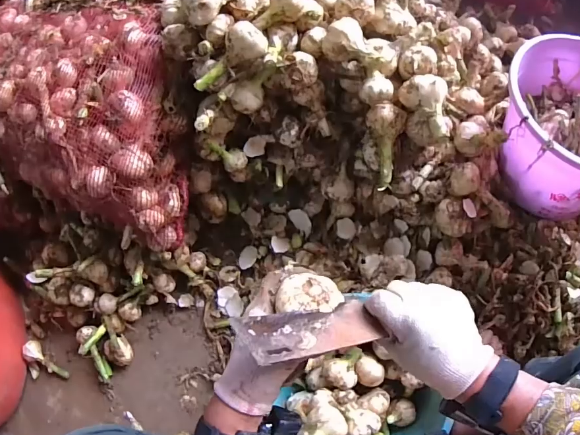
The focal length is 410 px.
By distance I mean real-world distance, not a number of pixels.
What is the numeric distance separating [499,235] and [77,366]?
89.3 centimetres

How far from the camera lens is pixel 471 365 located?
0.31 m

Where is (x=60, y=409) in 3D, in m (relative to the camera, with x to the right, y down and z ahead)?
(-0.531, 0.424, 0.733)

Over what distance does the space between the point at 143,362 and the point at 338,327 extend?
55.8 cm

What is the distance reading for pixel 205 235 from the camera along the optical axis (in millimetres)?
768

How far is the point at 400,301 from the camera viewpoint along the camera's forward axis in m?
0.33

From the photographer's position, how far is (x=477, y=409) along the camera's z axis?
0.30 metres

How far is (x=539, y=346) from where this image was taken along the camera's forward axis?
0.59m

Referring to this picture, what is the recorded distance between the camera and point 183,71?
56.3 cm

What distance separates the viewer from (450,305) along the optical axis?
33.7 cm

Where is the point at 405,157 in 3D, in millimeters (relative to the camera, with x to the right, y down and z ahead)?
(176, -93, 599)

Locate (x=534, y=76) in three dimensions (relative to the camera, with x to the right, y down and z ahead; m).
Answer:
(0.411, -0.246, 0.567)

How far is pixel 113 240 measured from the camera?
2.242ft

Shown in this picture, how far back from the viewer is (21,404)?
29.44 inches
